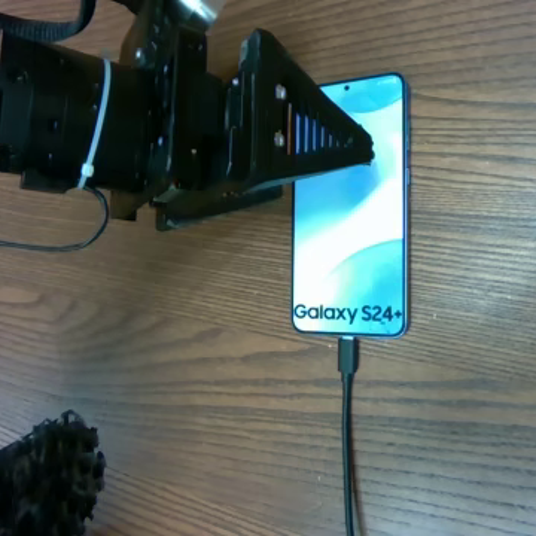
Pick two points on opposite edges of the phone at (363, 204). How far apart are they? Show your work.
Physical size ≈ 7.4 cm
Edge pixels: (294, 204), (409, 205)
Apparent size = √((409 - 294)² + (205 - 204)²) = 115 px
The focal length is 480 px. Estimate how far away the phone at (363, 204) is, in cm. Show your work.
Distance = focal length × physical size / apparent size = 480 × 7.4 / 115 = 30.9 cm
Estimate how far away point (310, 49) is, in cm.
32.1
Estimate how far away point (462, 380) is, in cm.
27.5
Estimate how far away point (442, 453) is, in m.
0.277
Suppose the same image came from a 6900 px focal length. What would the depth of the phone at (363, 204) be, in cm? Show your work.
Distance = focal length × physical size / apparent size = 6900 × 7.4 / 115 = 444.0 cm
